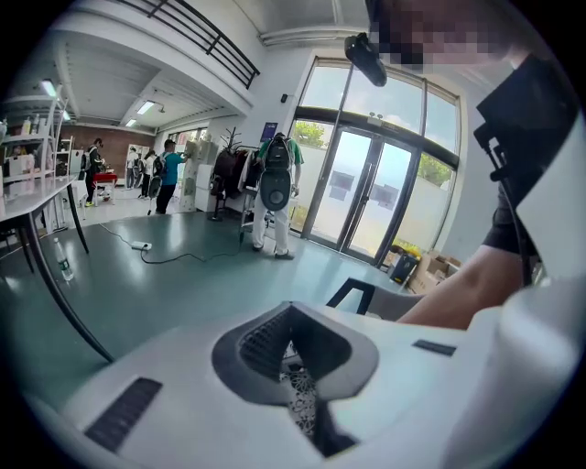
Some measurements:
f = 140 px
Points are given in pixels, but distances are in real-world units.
As the crow flies, point <298, 126> to point <347, 252> is 9.3ft.
As the crow flies, point <381, 182> to point <394, 261> is 4.8ft.
As the crow flies, point <255, 269> to point <202, 155> is 9.6ft.
Point <347, 252> appears at a camera distance of 8.6ft.
